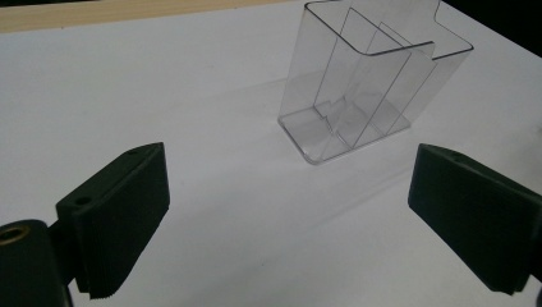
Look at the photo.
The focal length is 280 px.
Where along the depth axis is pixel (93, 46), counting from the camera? 10.7 in
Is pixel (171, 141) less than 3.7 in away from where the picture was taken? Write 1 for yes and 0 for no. 0
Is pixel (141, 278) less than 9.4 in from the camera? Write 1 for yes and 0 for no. 1
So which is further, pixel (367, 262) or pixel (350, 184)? Pixel (350, 184)
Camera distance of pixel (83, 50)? 10.5 in
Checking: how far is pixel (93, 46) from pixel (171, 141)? 5.9 in
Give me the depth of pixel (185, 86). 10.2 in
